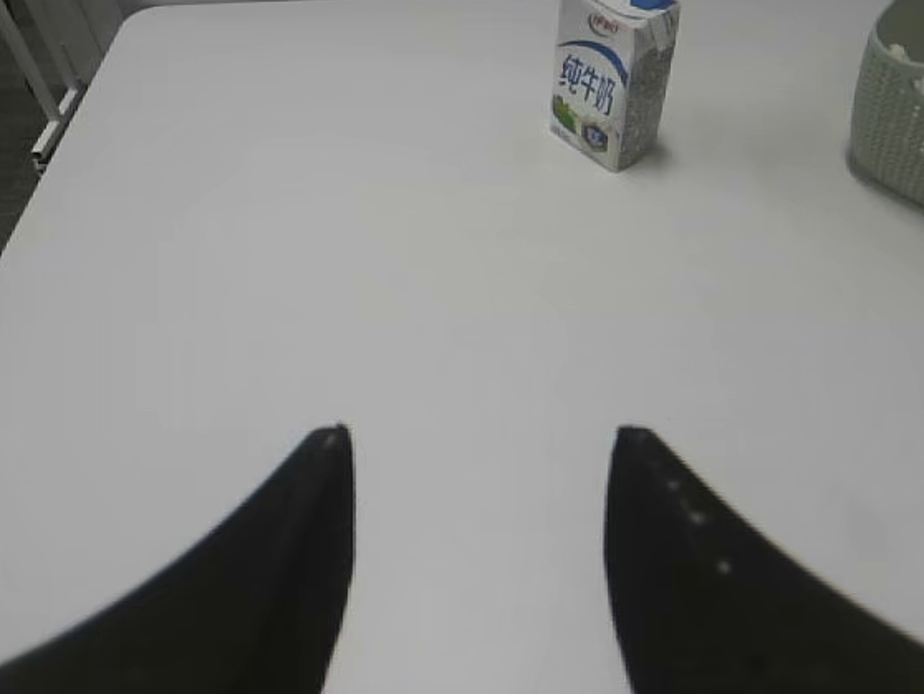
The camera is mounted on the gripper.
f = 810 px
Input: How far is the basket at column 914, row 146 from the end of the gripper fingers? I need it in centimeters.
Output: ~42.8cm.
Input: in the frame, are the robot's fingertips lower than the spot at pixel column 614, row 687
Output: No.
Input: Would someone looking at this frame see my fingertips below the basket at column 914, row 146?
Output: Yes.
